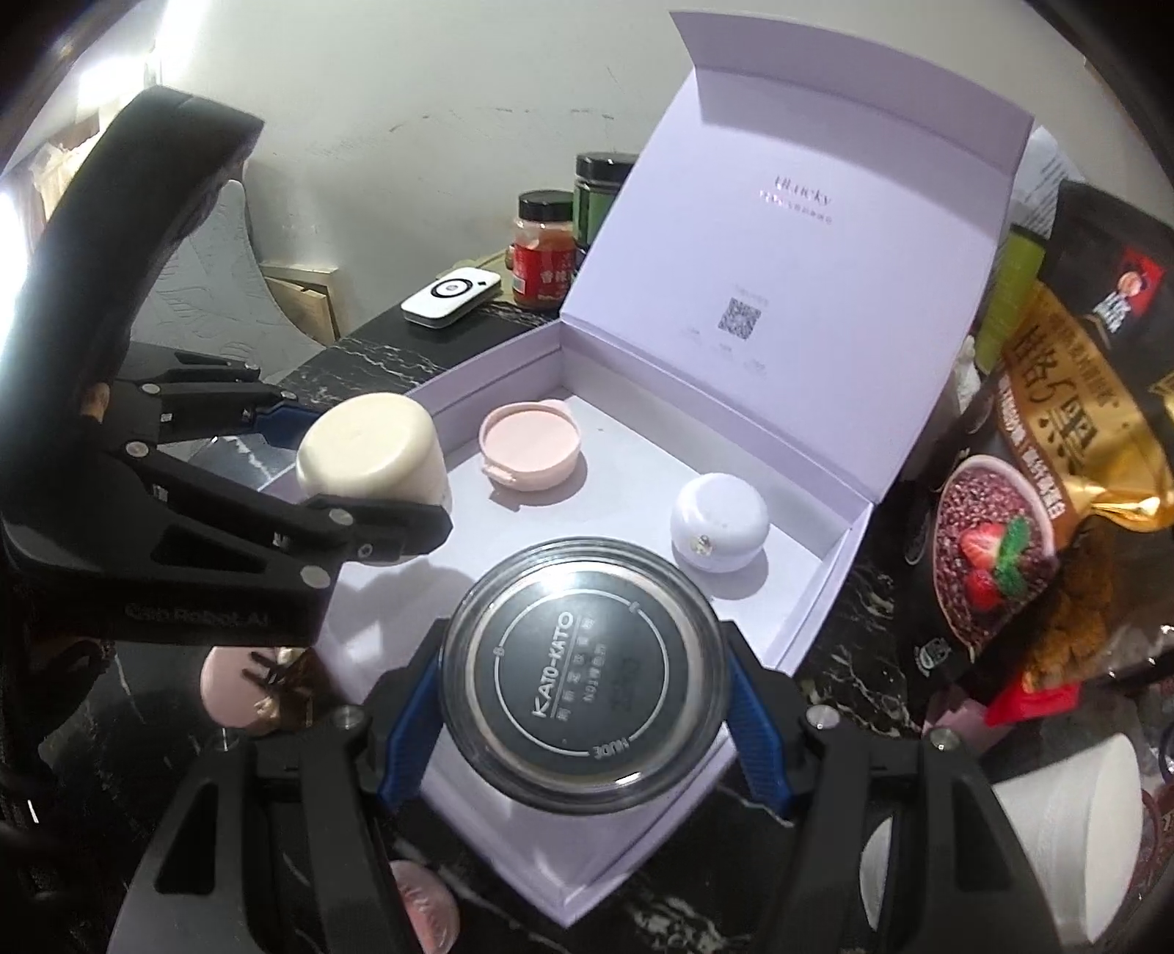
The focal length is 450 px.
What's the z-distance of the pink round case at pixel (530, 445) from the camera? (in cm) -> 25.5
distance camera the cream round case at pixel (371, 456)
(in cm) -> 13.3
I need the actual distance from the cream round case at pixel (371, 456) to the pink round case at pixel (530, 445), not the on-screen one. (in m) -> 0.129
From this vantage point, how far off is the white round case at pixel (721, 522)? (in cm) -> 20.6
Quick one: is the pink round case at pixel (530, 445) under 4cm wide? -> No.
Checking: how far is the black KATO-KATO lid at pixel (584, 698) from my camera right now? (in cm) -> 9.0
